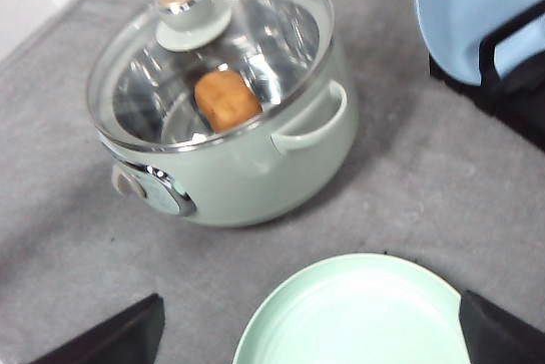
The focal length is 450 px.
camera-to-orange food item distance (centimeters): 43.9
